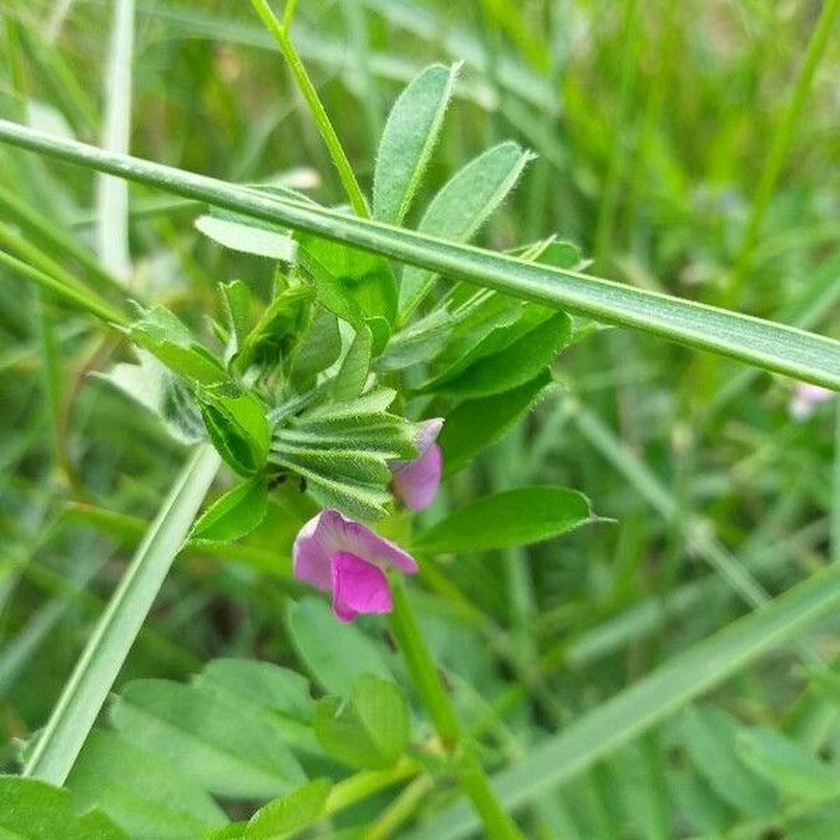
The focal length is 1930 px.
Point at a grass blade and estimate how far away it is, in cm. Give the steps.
Location: (119, 623)
Edges: (41, 777), (212, 450)
Size in the image = √((212 - 41)² + (777 - 450)²) = 369 px
Actual size ≈ 4.9 cm
Distance from the camera = focal length · actual size / size in the image = 1930 · 4.9 / 369 = 25.6 cm
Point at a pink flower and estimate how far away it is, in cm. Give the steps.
Location: (347, 563)
Edges: (300, 531), (389, 592)
Size in the image = √((389 - 300)² + (592 - 531)²) = 108 px
Actual size ≈ 1.3 cm
Distance from the camera = focal length · actual size / size in the image = 1930 · 1.3 / 108 = 23.2 cm
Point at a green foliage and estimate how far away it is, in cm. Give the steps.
Location: (507, 521)
Edges: (413, 542), (588, 503)
Size in the image = √((588 - 413)² + (542 - 503)²) = 179 px
Actual size ≈ 2.4 cm
Distance from the camera = focal length · actual size / size in the image = 1930 · 2.4 / 179 = 25.9 cm
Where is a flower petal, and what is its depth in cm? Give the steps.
Location: (342, 541)
Edges: (294, 546), (413, 559)
Size in the image = √((413 - 294)² + (559 - 546)²) = 120 px
Actual size ≈ 1.5 cm
Distance from the camera = focal length · actual size / size in the image = 1930 · 1.5 / 120 = 24.1 cm
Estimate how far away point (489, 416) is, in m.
0.25
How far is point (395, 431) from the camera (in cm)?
22.4
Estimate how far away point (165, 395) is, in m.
0.24
